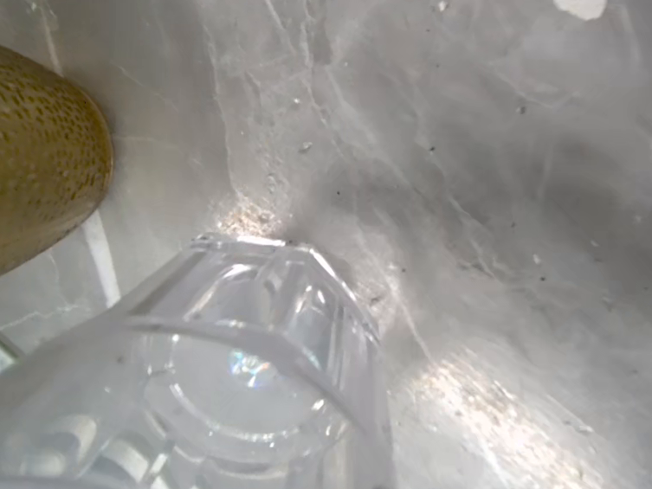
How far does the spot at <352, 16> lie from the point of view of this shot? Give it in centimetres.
16.7cm
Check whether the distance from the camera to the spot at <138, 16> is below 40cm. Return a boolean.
true
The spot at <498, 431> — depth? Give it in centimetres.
17.6cm
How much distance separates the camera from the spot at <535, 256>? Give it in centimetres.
16.4cm
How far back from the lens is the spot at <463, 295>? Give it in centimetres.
17.2cm
